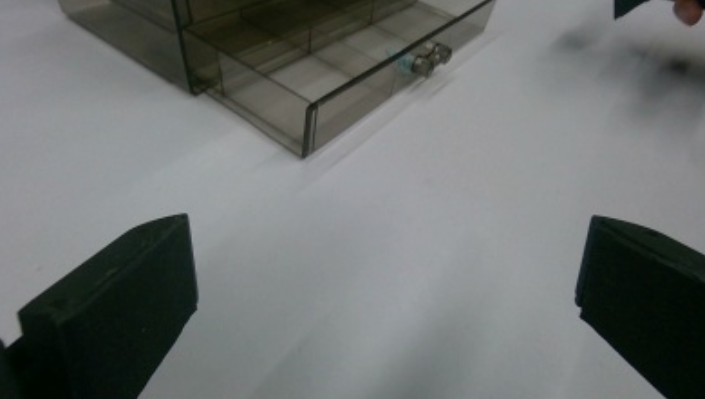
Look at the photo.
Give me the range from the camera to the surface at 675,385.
approx. 6.6 centimetres
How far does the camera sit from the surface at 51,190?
approx. 16.6 centimetres
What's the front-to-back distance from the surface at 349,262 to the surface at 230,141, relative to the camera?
approx. 3.9 centimetres
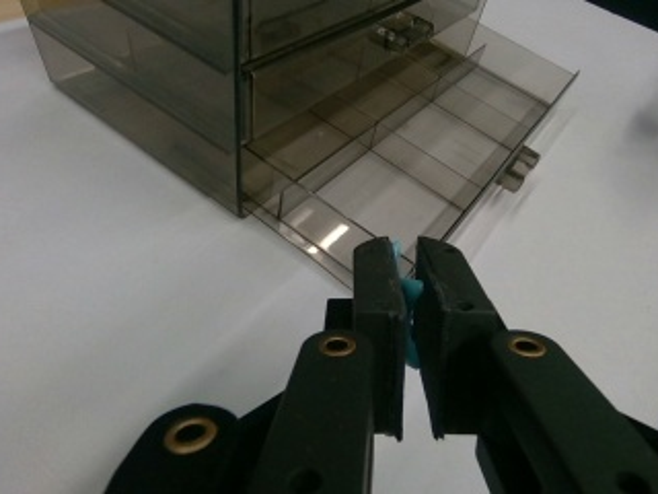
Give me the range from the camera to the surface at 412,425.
approx. 15.6 centimetres
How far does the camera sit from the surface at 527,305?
approx. 19.5 centimetres
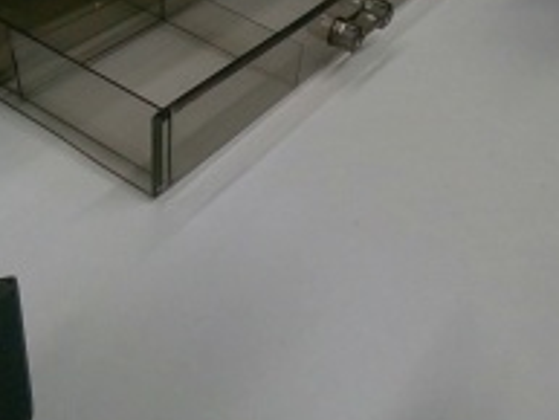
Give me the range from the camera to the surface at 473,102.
approx. 25.3 centimetres
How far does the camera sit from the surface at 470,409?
approx. 15.8 centimetres
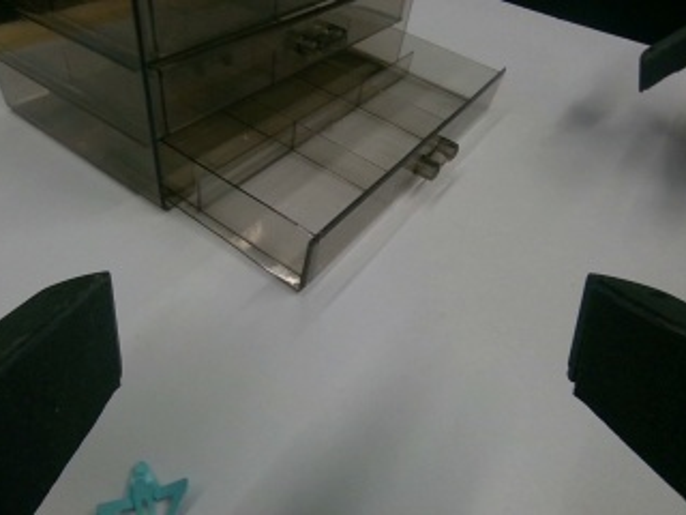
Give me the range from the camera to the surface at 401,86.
approx. 34.4 centimetres
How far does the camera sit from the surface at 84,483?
approx. 13.5 centimetres
